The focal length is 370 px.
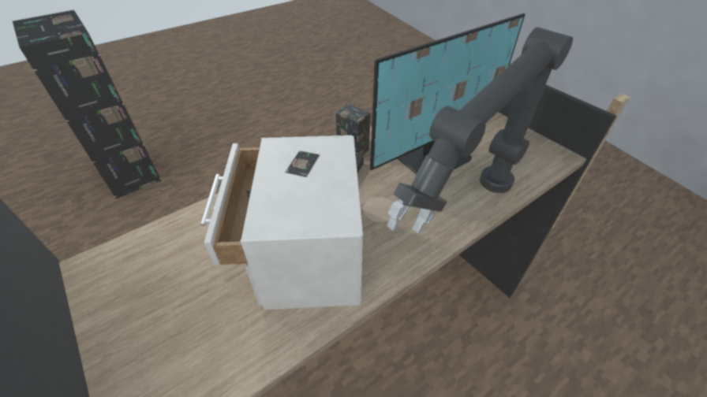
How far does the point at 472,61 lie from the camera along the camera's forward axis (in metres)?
1.086

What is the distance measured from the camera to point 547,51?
852 mm

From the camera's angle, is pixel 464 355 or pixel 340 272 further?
pixel 464 355

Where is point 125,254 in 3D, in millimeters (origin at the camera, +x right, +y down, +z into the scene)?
(-614, 149, 996)

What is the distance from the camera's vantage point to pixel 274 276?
2.574 feet

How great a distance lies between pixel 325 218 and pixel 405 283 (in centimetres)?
32.0

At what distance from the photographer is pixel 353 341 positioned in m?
1.767

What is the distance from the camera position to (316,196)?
0.785 meters

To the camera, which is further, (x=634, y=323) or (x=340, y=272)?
(x=634, y=323)

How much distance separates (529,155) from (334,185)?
2.718ft

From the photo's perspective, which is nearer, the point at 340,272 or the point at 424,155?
the point at 340,272

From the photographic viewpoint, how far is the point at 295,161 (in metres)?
0.867

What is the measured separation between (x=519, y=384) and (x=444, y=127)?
4.655ft

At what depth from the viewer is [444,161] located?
756 millimetres

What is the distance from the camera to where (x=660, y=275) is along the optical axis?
2.031 metres

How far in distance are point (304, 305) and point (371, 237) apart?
0.272 metres

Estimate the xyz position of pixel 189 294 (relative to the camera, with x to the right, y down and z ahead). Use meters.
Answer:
(-0.401, 0.237, 0.909)
